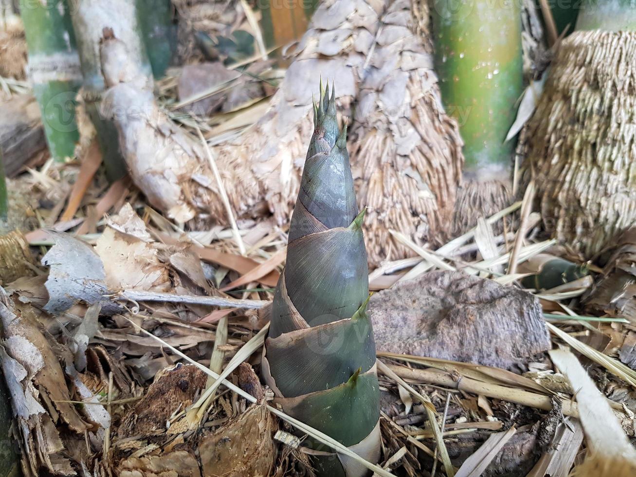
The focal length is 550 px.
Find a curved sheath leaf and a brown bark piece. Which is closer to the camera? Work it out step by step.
Curved sheath leaf: at (320, 356), depth ≈ 33.8 cm
Brown bark piece: at (459, 320), depth ≈ 45.8 cm
Compare the depths: 33.8 < 45.8
Closer to the camera: curved sheath leaf
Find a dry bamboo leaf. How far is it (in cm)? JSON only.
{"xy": [483, 389], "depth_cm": 42.3}
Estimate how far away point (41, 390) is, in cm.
36.5
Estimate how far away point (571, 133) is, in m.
0.572
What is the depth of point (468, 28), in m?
0.581
